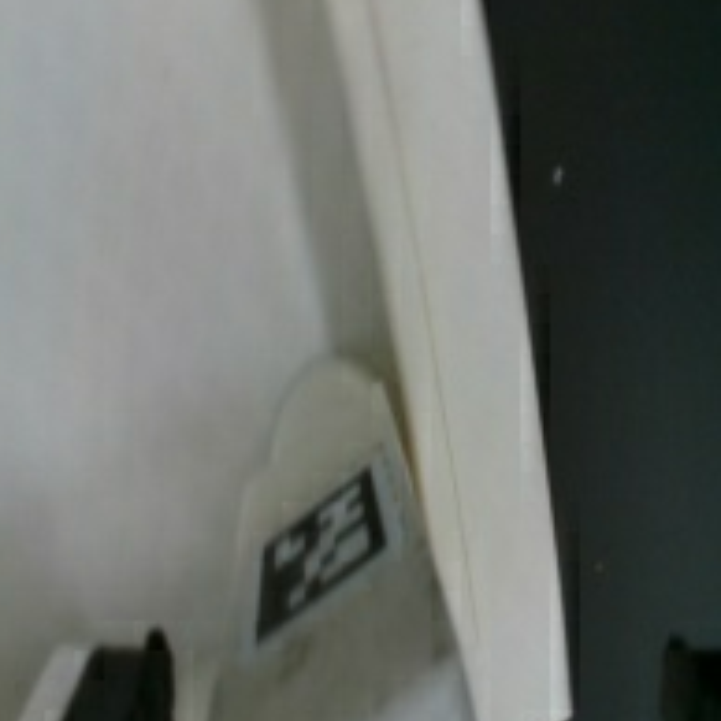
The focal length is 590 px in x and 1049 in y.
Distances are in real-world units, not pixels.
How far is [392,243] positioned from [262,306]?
41 mm

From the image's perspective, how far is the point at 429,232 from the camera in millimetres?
120

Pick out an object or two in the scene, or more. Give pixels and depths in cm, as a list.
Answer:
- leg (328,544): 9.3 cm

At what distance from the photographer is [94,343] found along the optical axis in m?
0.142

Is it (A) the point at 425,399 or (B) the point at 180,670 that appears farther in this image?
(B) the point at 180,670

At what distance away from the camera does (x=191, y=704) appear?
0.150 meters

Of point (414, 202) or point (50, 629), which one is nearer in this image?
point (414, 202)

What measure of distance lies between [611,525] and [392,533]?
106mm

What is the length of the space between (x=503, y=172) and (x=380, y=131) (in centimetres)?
2.6

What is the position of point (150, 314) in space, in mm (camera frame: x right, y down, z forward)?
(-50, -6, 143)

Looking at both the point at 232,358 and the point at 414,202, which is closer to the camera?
the point at 414,202

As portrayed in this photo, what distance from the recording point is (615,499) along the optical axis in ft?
0.543

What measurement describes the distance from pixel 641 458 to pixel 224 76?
12.6 centimetres

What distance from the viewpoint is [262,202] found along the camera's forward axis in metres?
0.142

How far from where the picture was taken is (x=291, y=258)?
144 mm

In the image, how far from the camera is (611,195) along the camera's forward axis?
0.153 meters

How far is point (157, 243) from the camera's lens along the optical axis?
141 millimetres

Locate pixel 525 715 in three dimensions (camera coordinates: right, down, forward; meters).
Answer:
(0.040, 0.048, 0.139)
